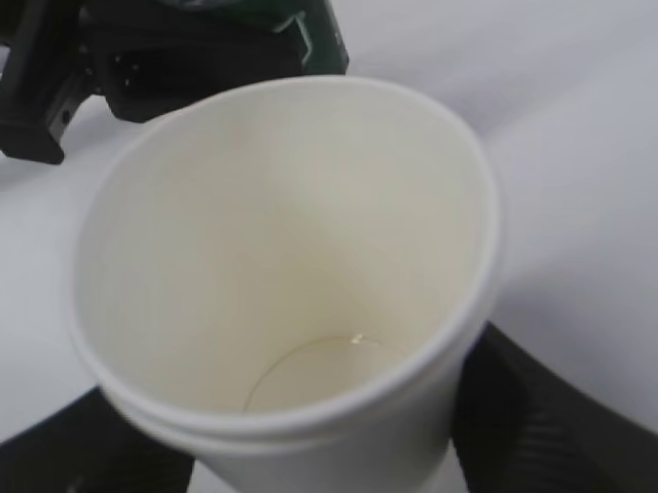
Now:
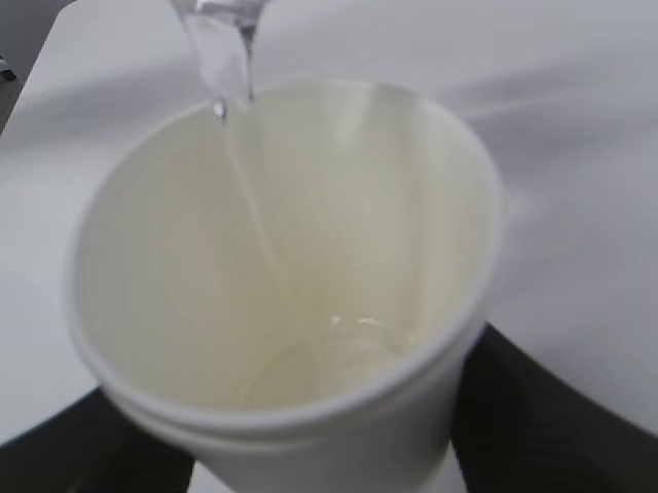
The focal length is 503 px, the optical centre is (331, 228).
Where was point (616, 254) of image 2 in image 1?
[515, 139]
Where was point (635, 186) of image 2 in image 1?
[522, 86]
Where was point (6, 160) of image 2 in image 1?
out of view
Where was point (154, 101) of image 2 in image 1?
[84, 136]
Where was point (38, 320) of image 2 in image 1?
[1, 340]
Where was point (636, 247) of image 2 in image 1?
[531, 129]
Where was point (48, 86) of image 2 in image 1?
out of view
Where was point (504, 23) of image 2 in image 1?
out of view
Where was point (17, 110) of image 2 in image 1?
out of view
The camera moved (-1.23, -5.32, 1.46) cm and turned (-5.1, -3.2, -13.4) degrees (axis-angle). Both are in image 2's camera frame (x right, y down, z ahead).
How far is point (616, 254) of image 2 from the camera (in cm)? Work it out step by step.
Match in image 1: (515, 139)
Lens distortion: small
Without the rotation = (515, 139) rotated by (5.1, 3.2, 13.4) degrees = (572, 140)
Shift in y = 140 − 254 = -114 px
Pixels from centre = 140 − 228 = -88 px
Depth = (focal length × move down − pixels from centre × move ahead) / shift = (503 × (-5.32) − (-88) × 1.46) / (-114) = (-2675.96 − (-128.48)) / (-114) = -2547.48 / (-114) = 22.3 cm
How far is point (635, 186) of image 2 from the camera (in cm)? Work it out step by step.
Match in image 1: (522, 86)
Lens distortion: small
Without the rotation = (522, 86) rotated by (5.1, 3.2, 13.4) degrees = (595, 87)
Shift in y = 87 − 186 = -99 px
Pixels from centre = 87 − 228 = -141 px
Depth = (focal length × move down − pixels from centre × move ahead) / shift = (503 × (-5.32) − (-141) × 1.46) / (-99) = (-2675.96 − (-205.86)) / (-99) = -2470.1 / (-99) = 25.0 cm
